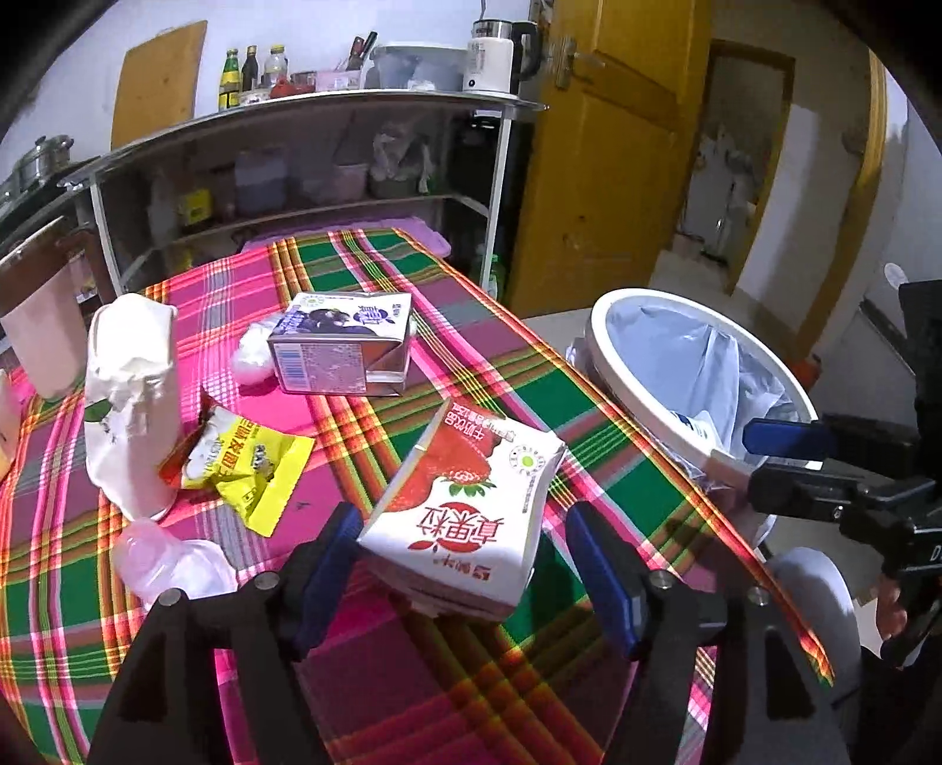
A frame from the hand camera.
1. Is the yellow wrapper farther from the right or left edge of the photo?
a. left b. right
b
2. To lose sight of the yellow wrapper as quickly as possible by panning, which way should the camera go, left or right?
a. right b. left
a
